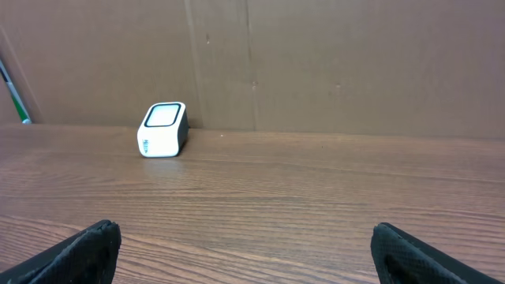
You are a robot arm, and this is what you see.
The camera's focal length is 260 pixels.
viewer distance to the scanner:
0.541 m
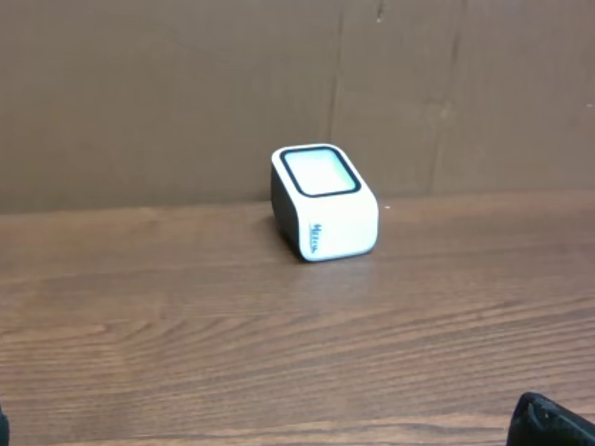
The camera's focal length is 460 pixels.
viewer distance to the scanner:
0.466 m
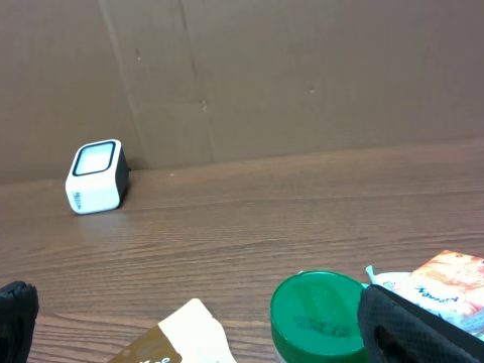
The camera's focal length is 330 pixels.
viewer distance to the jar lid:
0.197 m
